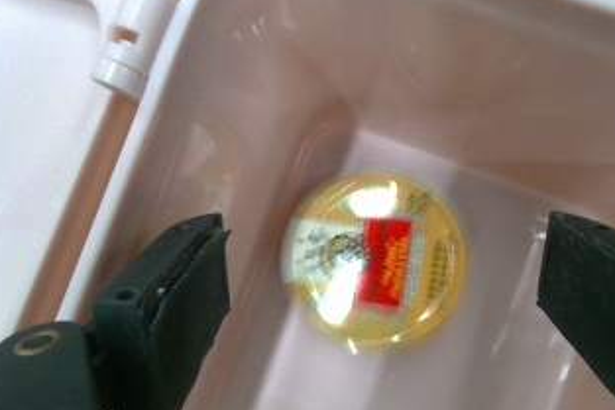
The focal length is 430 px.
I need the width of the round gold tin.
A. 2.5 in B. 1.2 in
A. 2.5 in

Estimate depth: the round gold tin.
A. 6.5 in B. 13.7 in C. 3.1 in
A. 6.5 in

